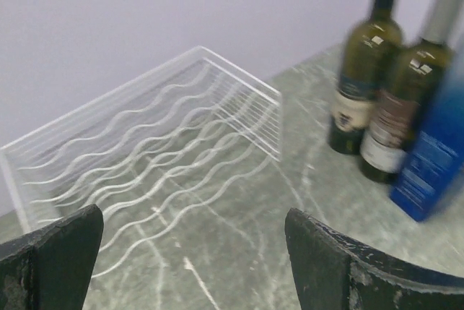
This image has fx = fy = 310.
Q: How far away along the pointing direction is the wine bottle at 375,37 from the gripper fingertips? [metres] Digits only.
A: 0.298
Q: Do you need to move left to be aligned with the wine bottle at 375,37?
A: nope
